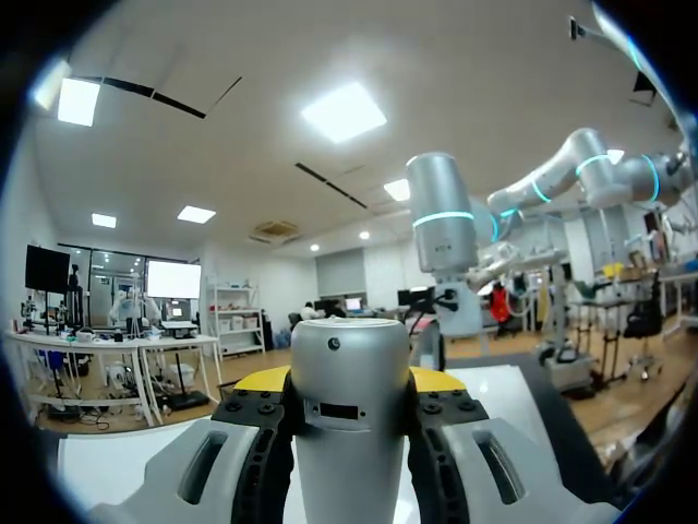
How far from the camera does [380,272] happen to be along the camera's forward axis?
5.74 meters

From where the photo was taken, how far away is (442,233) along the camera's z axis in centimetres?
30.7

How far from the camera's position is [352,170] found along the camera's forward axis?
2.79 m

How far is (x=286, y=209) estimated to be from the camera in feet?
11.99

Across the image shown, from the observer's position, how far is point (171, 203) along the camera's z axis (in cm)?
261.7

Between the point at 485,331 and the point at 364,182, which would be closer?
the point at 485,331

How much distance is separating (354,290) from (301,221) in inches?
97.21

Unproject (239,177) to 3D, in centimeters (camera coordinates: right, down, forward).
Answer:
(-146.3, -117.9, 251.8)

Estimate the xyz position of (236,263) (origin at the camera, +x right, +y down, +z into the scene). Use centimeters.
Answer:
(-274.4, -14.6, 488.1)

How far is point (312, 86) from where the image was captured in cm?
141.0

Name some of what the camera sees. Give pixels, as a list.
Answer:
- probe [349,438]

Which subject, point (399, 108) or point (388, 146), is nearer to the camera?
point (399, 108)

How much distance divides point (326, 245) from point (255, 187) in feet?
9.53

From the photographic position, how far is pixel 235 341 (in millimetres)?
4433

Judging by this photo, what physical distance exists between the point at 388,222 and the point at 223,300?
3.94 metres

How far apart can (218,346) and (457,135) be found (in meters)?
5.16

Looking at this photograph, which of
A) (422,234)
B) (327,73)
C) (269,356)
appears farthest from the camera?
(269,356)

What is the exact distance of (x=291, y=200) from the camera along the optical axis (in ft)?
11.15
